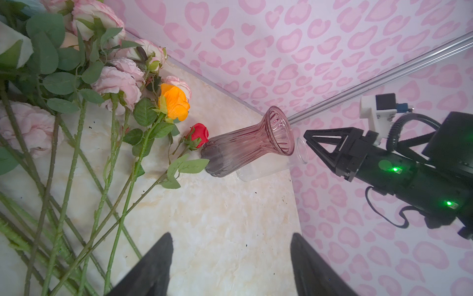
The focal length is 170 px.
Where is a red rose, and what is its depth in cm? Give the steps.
Pixel: (199, 132)
Edge pixels: (191, 127), (205, 142)
Span in pixels = √((205 − 191)² + (142 − 127)²) = 21 px
True span ≈ 4.9 cm
Depth = focal length × true span ÷ span in pixels = 170 × 4.9 ÷ 21 = 39.7 cm
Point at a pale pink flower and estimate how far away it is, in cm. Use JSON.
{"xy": [35, 120], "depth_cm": 20.8}
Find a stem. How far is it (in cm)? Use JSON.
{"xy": [46, 195], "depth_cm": 21.0}
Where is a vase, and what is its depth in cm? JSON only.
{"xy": [232, 149], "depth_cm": 36.1}
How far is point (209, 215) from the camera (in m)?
0.404
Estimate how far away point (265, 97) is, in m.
0.701
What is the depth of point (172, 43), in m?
0.449
